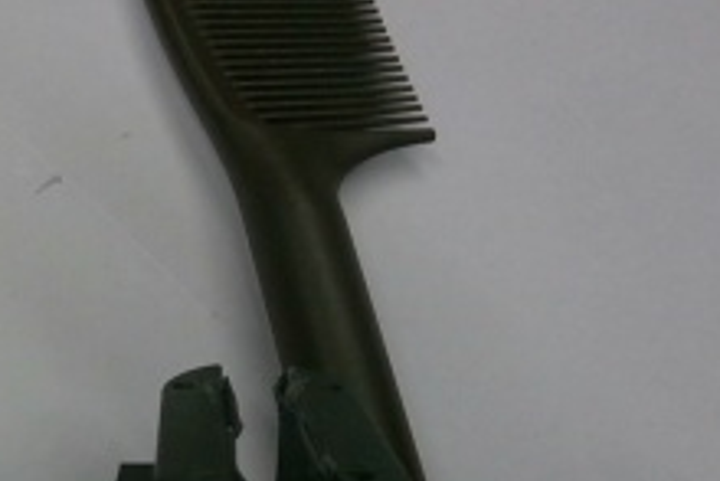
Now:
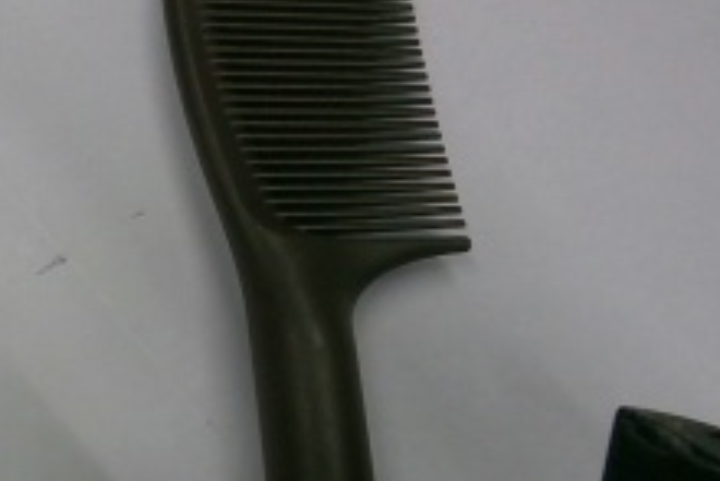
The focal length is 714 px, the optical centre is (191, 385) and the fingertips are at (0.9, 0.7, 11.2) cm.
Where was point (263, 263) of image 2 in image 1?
[247, 151]
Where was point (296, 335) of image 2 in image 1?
[286, 206]
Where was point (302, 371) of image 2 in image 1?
[295, 233]
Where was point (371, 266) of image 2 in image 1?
[349, 154]
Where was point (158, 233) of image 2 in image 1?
[146, 151]
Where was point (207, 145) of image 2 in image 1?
[186, 63]
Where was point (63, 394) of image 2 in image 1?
[71, 296]
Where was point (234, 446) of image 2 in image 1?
[241, 332]
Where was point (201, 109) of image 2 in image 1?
[177, 34]
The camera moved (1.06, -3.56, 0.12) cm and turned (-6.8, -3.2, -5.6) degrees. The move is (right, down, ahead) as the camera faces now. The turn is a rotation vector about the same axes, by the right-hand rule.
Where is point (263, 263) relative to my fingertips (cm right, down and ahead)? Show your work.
Same point in image 1: (247, 151)
Lens distortion: small
Corrected for the turn = (247, 151) rotated by (6.8, 3.2, 5.6) degrees = (319, 60)
Shift in y = 60 - 263 = -203 px
Pixels from centre = 60 - 385 = -325 px
Depth = (focal length × move down - pixels from centre × move ahead) / shift = (714 × (-3.56) - (-325) × 0.12) / (-203) = (-2541.84 - (-39)) / (-203) = -2502.84 / (-203) = 12.3 cm
Right of the camera = (x - centre x) × depth / focal length = (263 - 191) × 12.3 / 714 = 1.2 cm
Down from the camera = (y - centre y) × depth / focal length = (263 - 385) × 12.3 / 714 = -2.1 cm
From the fingertips = (right, down, depth) - fingertips = (1.2, -2.1, 12.3) - (0.9, 0.7, 11.2) = (0.3, -2.8, 1.1) cm
Between the fingers? no
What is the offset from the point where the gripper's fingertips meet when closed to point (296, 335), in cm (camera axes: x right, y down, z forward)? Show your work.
Same point in image 1: (286, 206)
Lens distortion: small
Corrected for the turn = (286, 206) rotated by (6.8, 3.2, 5.6) degrees = (353, 123)
Shift in y = 123 - 335 = -212 px
Pixels from centre = 123 - 385 = -262 px
Depth = (focal length × move down - pixels from centre × move ahead) / shift = (714 × (-3.56) - (-262) × 0.12) / (-212) = (-2541.84 - (-31.44)) / (-212) = -2510.4 / (-212) = 11.8 cm
Right of the camera = (x - centre x) × depth / focal length = (296 - 191) × 11.8 / 714 = 1.7 cm
Down from the camera = (y - centre y) × depth / focal length = (335 - 385) × 11.8 / 714 = -0.8 cm
From the fingertips = (right, down, depth) - fingertips = (1.7, -0.8, 11.8) - (0.9, 0.7, 11.2) = (0.8, -1.5, 0.6) cm
Between the fingers? maybe
